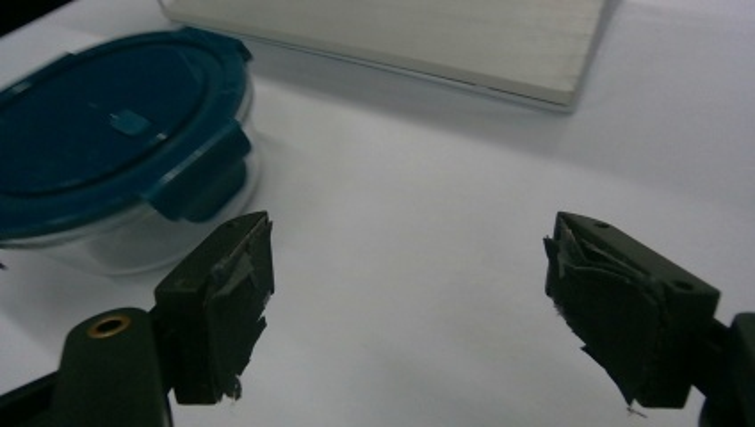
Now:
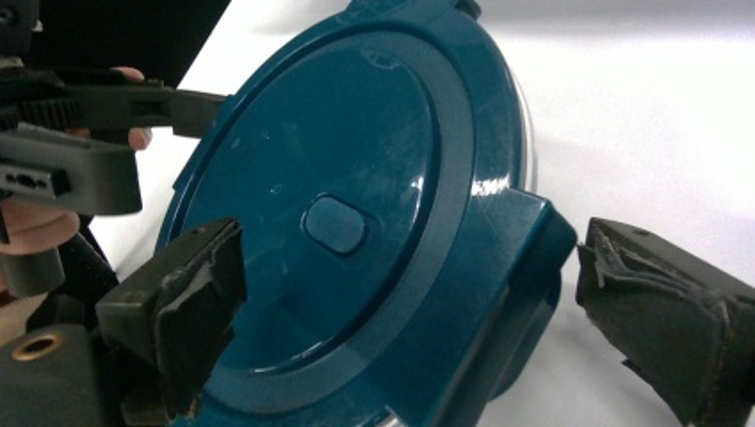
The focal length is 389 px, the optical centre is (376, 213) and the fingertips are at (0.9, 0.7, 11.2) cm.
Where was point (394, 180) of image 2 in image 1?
[173, 108]
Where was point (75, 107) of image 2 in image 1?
out of view
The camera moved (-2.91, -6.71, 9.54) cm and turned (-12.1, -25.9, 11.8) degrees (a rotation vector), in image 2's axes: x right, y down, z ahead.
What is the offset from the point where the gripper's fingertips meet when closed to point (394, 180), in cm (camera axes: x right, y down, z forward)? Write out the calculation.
In image 1: (173, 108)
Lens distortion: small
Without the rotation = (173, 108) rotated by (12.1, 25.9, -11.8) degrees = (334, 58)
Parallax in y = 58 - 180 = -122 px
Pixels from centre = 58 - 213 = -155 px
Depth = (focal length * move down - pixels from centre * move ahead) / parallax = (389 * (-6.71) - (-155) * 9.54) / (-122) = (-2610.19 - (-1478.7)) / (-122) = -1131.49 / (-122) = 9.3 cm
Right of the camera = (x - centre x) * depth / focal length = (394 - 376) * 9.3 / 389 = 0.4 cm
Down from the camera = (y - centre y) * depth / focal length = (180 - 213) * 9.3 / 389 = -0.8 cm
Offset = (right, down, depth) - fingertips = (0.4, -0.8, 9.3) - (0.9, 0.7, 11.2) = (-0.5, -1.5, -1.9) cm
Between the fingers? no
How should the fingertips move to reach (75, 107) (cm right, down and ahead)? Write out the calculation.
In image 1: out of view, so can't triangulate
Depth by eye ≈ 17.8 cm
Right of the camera ≈ -14.0 cm
Down from the camera ≈ -4.9 cm
Offset = (right, down, depth) - fingertips = (-14.0, -4.9, 17.8) - (0.9, 0.7, 11.2) = (-14.9, -5.6, 6.6) cm
Between the fingers? no
